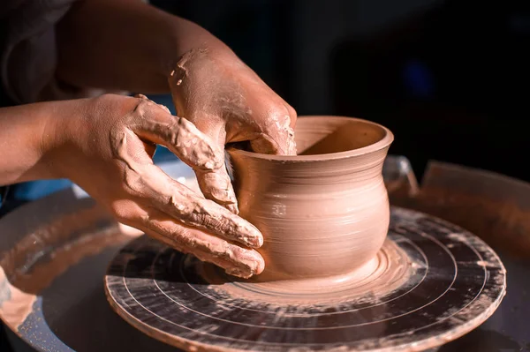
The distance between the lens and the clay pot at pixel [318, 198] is 63 centimetres.
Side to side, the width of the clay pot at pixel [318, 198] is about 13 centimetres.
